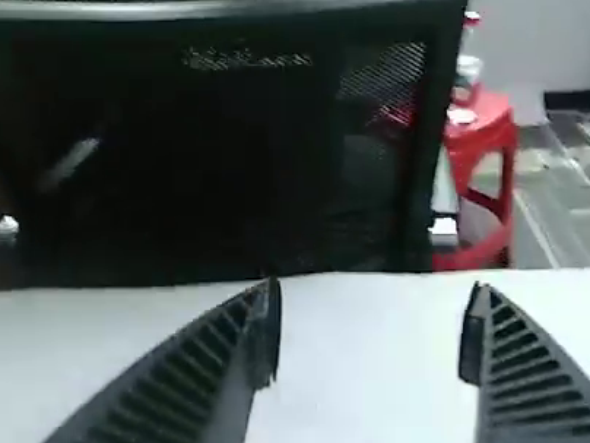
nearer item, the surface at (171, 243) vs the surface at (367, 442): The surface at (367, 442)
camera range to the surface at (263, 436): 15.7 in
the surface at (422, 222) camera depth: 25.4 in
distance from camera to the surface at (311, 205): 25.1 in
